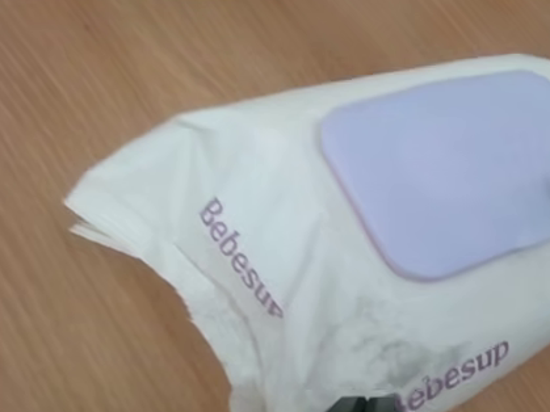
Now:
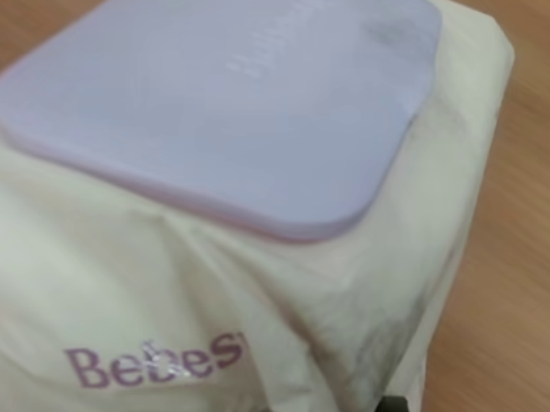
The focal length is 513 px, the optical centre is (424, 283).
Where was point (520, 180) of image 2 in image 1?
out of view
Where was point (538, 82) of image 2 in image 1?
out of view
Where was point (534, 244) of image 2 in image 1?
out of view
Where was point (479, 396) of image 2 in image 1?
out of view
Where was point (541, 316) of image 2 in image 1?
out of view
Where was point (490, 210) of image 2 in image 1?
out of view
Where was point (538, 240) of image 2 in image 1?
out of view
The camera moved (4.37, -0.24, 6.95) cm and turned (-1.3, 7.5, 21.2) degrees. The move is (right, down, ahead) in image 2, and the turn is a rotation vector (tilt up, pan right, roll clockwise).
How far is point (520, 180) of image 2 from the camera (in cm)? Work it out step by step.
Same point in image 1: out of view, so can't triangulate
Depth: about 24.9 cm
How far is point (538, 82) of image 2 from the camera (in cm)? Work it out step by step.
Same point in image 1: out of view, so can't triangulate
Depth: about 29.7 cm
